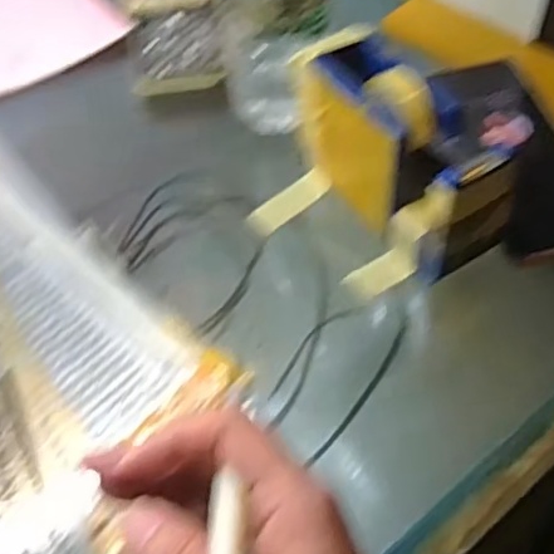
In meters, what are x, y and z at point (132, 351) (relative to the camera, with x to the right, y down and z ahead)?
(-0.070, 0.035, 0.365)

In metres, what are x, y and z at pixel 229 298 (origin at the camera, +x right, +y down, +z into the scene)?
(-0.037, 0.016, 0.596)

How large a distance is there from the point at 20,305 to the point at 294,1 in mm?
220

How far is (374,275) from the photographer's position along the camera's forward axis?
15.29 inches

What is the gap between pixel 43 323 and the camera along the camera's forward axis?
0.381 metres

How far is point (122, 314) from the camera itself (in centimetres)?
38.0

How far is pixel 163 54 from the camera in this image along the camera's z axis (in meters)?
0.520

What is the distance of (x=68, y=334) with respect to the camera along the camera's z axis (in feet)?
1.234

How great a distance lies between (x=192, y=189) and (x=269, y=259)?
101 mm

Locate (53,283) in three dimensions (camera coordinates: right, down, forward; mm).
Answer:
(-117, 2, 396)

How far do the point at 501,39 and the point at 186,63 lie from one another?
0.770 feet

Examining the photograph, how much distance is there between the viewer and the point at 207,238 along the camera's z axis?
63.9 cm

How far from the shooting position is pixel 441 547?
309 millimetres

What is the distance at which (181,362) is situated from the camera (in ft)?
1.162

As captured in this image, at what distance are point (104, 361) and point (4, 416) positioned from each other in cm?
4.9

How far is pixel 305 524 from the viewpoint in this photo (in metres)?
0.242
